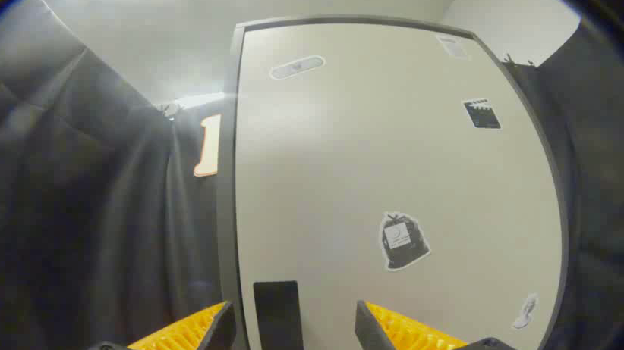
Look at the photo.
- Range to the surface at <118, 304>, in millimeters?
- about 464mm
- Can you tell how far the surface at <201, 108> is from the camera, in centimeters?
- about 113.5cm
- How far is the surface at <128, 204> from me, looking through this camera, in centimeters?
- about 65.2cm
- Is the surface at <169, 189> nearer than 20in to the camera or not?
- no
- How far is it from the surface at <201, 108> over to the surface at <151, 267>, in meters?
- about 0.886m
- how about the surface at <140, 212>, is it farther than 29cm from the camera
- yes
